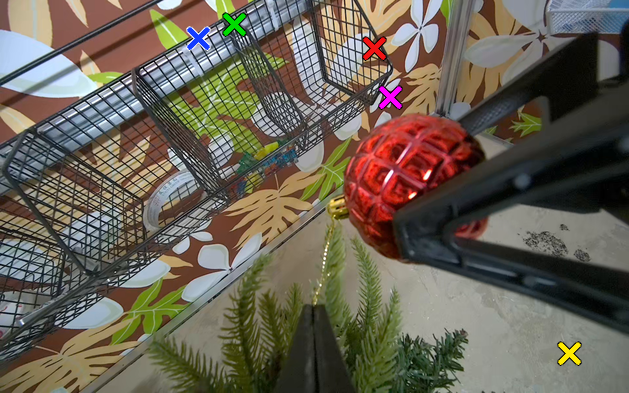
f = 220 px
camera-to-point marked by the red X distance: 0.428m
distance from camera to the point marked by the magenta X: 0.528m
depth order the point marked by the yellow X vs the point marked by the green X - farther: the point marked by the yellow X
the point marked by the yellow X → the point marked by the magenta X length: 0.508m
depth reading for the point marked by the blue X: 0.249m
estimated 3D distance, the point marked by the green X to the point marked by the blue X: 0.045m
